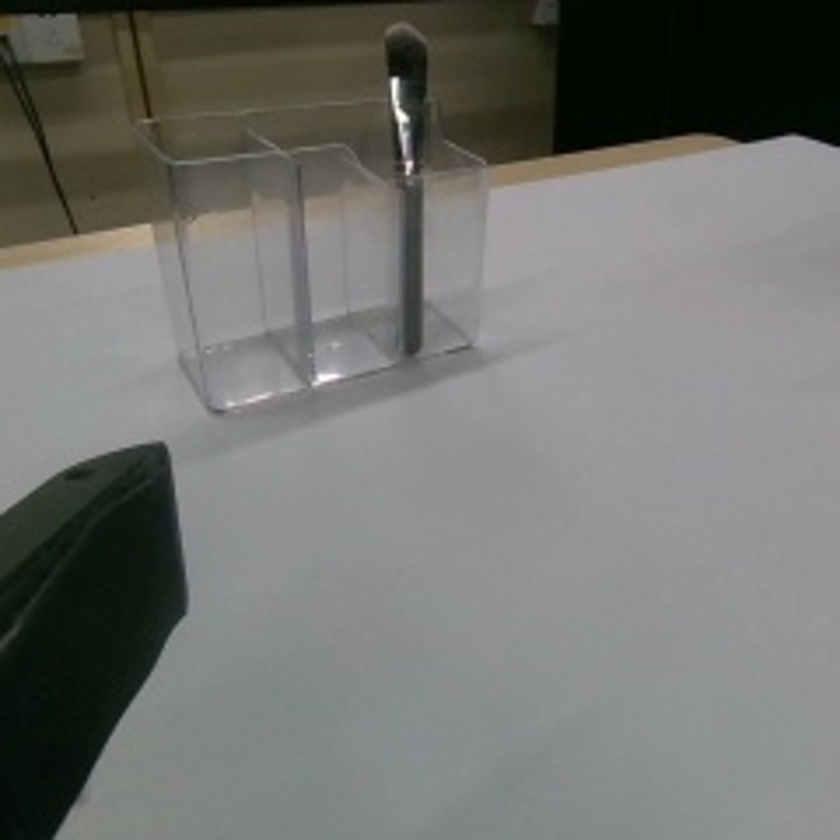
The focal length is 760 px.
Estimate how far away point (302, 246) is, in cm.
28.2
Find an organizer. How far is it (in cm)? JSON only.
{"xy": [278, 232], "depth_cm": 27.5}
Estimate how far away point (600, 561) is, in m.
0.25
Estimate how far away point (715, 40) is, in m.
1.38
